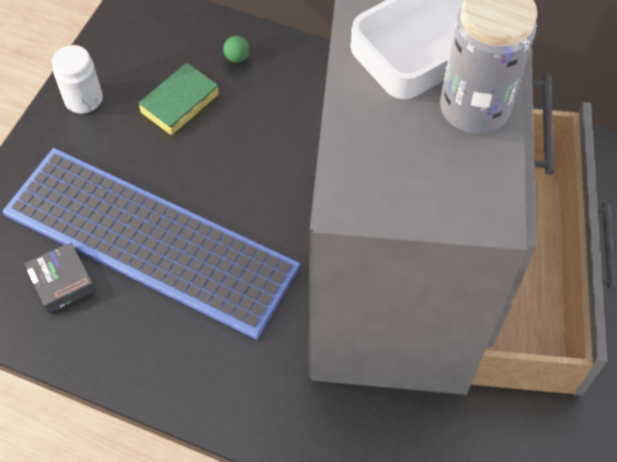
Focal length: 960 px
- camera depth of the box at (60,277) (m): 1.35
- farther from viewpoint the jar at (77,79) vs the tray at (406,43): jar
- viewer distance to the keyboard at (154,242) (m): 1.39
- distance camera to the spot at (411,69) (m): 1.05
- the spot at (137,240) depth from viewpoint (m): 1.39
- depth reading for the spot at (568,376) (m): 1.24
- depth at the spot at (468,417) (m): 1.28
